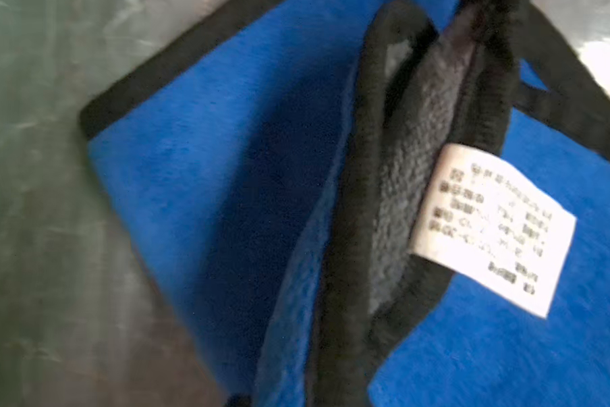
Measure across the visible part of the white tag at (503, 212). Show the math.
Physical size: about 2.7 cm
Edge pixels: (471, 278), (523, 175)
Apparent size = sqrt((523 - 471)^2 + (278 - 175)^2) = 115 px
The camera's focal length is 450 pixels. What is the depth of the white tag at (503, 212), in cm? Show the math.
Depth = focal length * physical size / apparent size = 450 * 2.7 / 115 = 10.6 cm
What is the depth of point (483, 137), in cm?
11.0
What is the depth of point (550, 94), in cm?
13.8
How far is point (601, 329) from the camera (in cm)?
12.3
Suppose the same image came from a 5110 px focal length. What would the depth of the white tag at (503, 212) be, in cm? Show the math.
Depth = focal length * physical size / apparent size = 5110 * 2.7 / 115 = 120.0 cm
